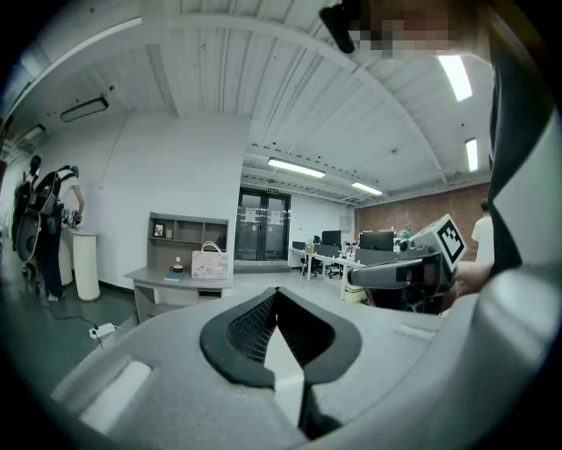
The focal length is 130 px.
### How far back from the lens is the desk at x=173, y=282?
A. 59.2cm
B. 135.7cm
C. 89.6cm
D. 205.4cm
C. 89.6cm

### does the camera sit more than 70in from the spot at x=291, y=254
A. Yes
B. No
A. Yes

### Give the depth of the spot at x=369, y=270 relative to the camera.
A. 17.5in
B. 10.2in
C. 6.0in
C. 6.0in

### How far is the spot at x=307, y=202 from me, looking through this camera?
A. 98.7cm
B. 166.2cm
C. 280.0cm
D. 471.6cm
D. 471.6cm

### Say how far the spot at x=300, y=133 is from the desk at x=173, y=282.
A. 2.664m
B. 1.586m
A. 2.664m

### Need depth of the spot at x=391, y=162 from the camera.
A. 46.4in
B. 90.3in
B. 90.3in

